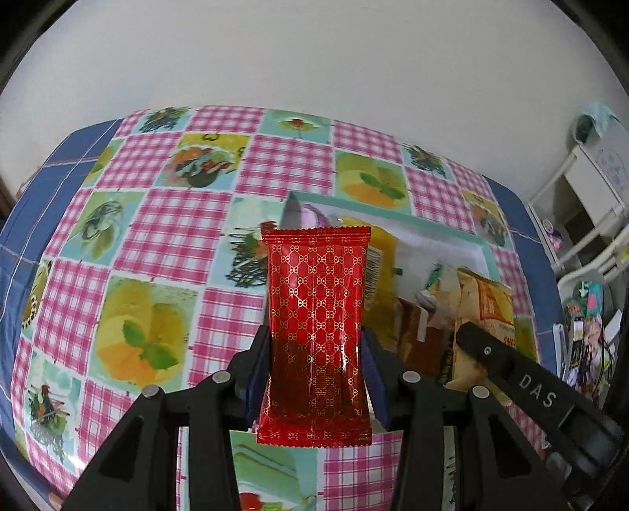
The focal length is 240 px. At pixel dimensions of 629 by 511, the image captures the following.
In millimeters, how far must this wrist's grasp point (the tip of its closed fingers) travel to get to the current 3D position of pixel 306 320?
21

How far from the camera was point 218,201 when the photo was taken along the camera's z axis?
26.5 centimetres

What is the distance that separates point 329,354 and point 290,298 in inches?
1.28

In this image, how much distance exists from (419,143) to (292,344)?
0.46 meters

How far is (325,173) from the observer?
12.23 inches

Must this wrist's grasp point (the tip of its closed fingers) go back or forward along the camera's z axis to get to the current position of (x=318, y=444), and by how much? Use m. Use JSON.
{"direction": "back", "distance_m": 0.039}

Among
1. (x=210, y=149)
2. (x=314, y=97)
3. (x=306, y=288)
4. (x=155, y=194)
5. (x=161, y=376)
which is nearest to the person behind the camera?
(x=306, y=288)

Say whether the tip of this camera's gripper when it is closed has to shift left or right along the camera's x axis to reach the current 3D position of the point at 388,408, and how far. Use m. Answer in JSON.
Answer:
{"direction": "right", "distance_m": 0.024}

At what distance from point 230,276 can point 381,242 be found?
14.4 centimetres

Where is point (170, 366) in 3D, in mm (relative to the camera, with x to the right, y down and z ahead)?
(-127, 85, 175)

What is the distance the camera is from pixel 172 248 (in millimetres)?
228

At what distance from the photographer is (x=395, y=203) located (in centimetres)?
31.1

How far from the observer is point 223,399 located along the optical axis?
2.70 inches

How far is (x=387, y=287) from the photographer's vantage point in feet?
0.61

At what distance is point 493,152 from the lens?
387 millimetres

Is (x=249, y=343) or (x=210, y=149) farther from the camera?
(x=210, y=149)

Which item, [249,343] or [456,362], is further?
[249,343]

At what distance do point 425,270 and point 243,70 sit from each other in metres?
0.42

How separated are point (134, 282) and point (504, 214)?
631 mm

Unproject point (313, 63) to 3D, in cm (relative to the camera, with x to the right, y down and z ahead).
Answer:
(0.1, -33.8, 28.6)

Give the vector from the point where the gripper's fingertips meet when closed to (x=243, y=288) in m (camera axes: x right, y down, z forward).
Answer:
(-0.066, -0.018, 0.094)

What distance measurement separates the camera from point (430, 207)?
32.5 cm

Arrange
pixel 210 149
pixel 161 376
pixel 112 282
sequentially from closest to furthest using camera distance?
pixel 161 376 → pixel 112 282 → pixel 210 149

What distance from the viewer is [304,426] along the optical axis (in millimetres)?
98

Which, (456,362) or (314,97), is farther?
(314,97)

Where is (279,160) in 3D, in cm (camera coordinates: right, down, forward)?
(-4.7, -15.1, 30.6)

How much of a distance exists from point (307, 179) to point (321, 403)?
268 mm
